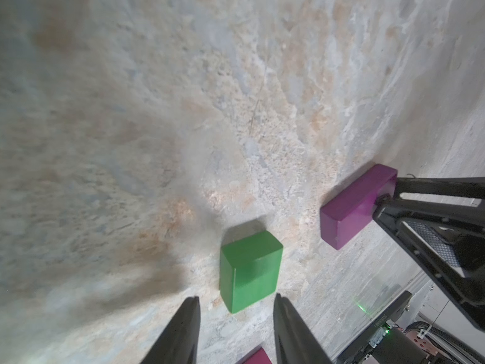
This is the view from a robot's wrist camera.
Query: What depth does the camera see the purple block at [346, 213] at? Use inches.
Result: About 5.0 in
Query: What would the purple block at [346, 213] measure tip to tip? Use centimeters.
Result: About 6.7 cm
